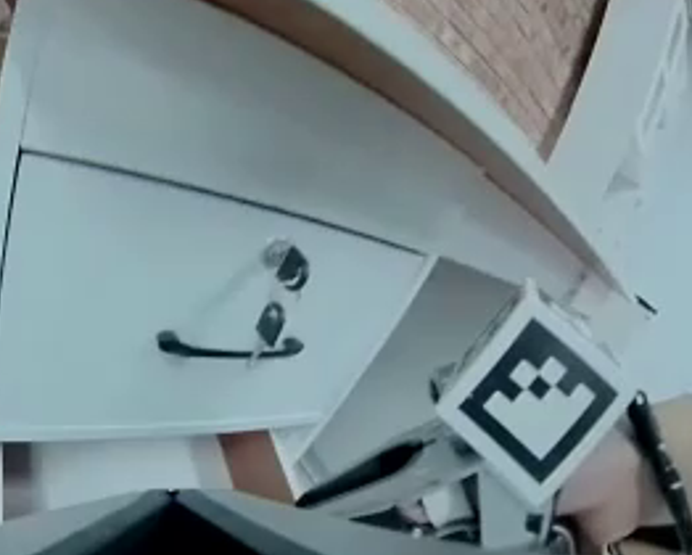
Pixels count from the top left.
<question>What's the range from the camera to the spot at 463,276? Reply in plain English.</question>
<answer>Around 81.9 centimeters.</answer>
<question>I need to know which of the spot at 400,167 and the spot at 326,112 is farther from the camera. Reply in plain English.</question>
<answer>The spot at 400,167, it's more distant.</answer>
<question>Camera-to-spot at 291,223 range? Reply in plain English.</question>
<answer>The camera is 23.0 centimeters from the spot at 291,223.</answer>
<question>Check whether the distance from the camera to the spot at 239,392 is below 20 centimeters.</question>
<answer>no</answer>
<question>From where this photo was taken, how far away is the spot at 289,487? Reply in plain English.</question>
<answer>Estimated at 38.1 centimeters.</answer>
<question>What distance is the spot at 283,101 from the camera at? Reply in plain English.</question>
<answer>I'd say 18.3 centimeters.</answer>
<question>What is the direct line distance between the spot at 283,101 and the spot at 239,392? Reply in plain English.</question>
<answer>~21.0 centimeters</answer>
